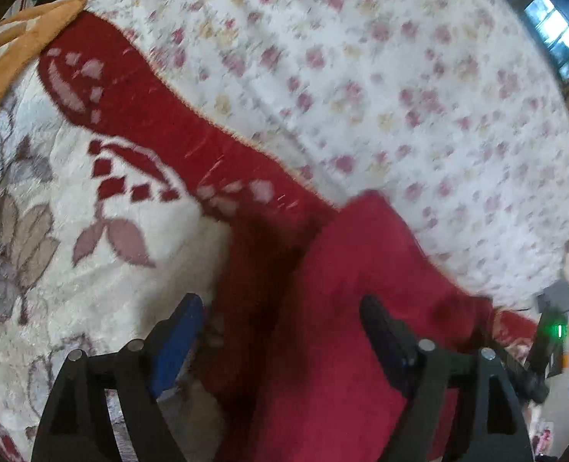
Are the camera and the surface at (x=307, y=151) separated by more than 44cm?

no

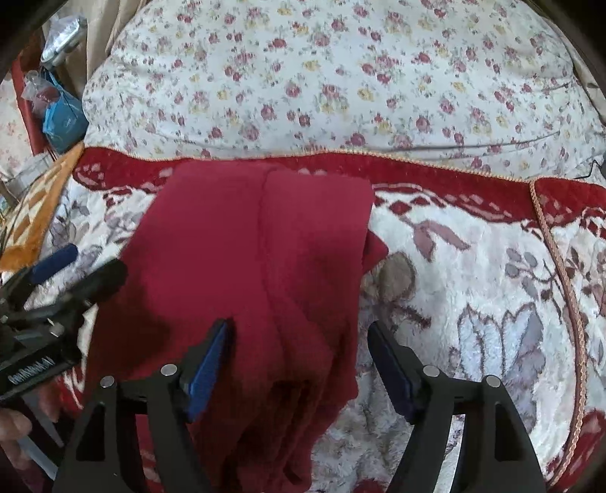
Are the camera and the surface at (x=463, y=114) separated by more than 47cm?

no

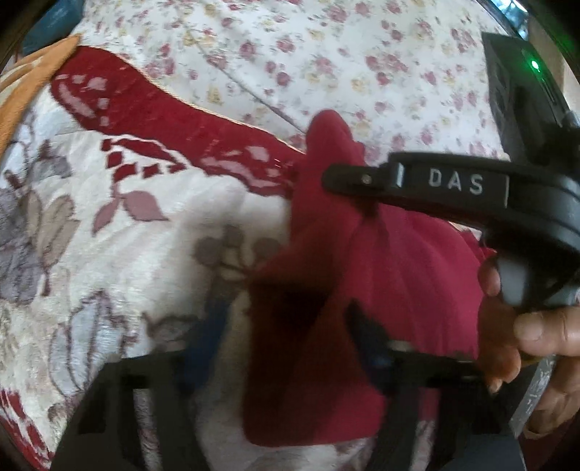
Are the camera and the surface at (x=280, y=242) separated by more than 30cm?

no

